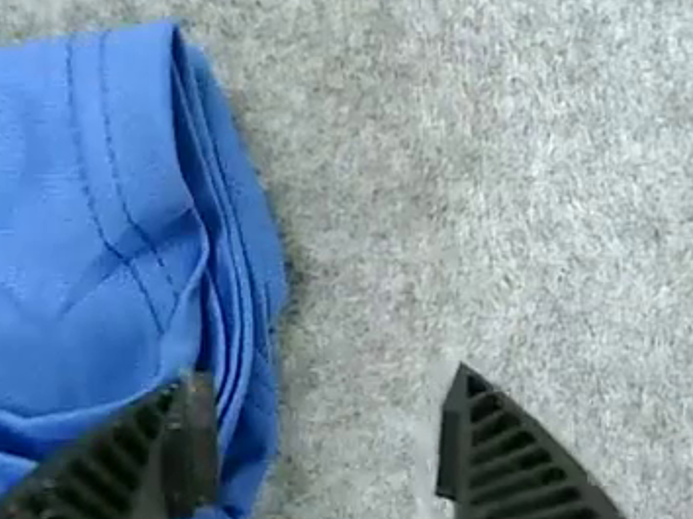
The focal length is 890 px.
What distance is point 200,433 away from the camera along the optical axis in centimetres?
11.6

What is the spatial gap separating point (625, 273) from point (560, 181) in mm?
29

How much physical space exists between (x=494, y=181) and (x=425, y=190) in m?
0.019

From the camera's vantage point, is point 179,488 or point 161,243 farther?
point 161,243

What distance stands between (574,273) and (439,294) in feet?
0.123

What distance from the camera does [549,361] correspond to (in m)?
0.223

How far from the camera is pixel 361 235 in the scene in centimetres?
20.6

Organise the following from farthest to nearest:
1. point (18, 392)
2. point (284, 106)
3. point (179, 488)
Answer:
point (284, 106) → point (18, 392) → point (179, 488)

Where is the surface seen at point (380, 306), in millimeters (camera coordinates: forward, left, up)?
(207, -8, -11)

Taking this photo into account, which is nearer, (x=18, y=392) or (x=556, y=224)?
(x=18, y=392)

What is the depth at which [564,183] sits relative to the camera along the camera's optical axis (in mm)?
228

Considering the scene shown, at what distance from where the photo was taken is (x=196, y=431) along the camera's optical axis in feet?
0.378

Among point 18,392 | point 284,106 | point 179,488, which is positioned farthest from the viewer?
point 284,106

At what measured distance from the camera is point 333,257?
20.3 cm

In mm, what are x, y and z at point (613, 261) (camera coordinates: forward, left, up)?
(232, -66, 0)

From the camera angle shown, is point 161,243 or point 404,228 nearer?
point 161,243

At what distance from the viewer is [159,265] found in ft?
0.538

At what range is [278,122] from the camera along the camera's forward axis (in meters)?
0.200

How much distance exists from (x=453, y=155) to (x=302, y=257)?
0.046 m

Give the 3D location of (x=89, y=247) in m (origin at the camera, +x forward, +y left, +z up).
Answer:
(0.160, 0.047, 0.002)

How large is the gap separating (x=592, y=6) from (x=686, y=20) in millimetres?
29

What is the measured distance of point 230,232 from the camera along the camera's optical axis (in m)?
0.168

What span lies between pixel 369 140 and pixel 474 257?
3.8 centimetres
